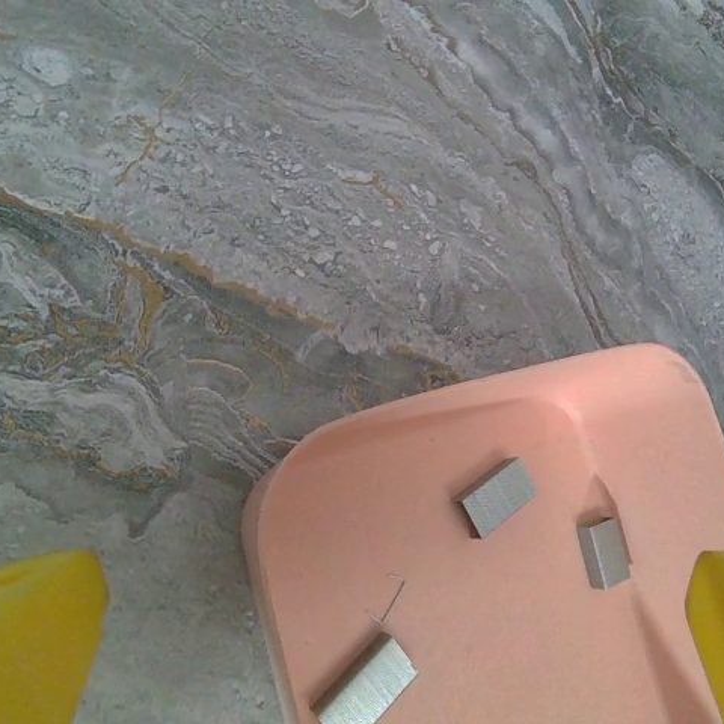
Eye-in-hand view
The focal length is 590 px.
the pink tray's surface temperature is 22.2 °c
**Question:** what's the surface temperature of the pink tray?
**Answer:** 22.2 °c

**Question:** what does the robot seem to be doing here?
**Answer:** picking up or placing staples

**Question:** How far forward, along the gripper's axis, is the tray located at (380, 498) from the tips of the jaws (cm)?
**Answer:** Approximately 5.9 cm

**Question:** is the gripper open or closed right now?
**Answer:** open

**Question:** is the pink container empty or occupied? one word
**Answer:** occupied

